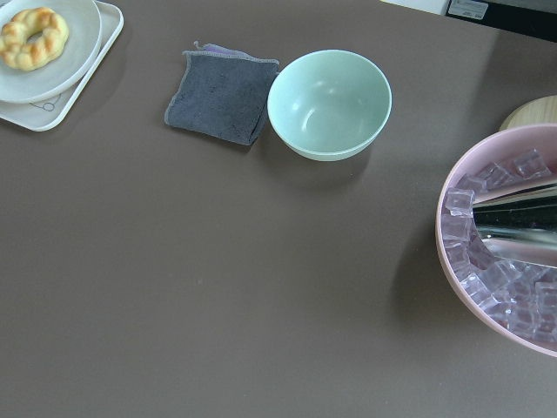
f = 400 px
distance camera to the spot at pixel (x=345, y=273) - 43 cm.
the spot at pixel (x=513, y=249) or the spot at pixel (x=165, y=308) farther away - The spot at pixel (x=165, y=308).
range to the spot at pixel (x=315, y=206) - 46 cm.
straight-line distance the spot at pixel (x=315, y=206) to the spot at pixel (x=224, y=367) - 20 cm.
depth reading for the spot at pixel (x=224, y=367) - 41 cm.
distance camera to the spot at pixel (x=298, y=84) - 47 cm.
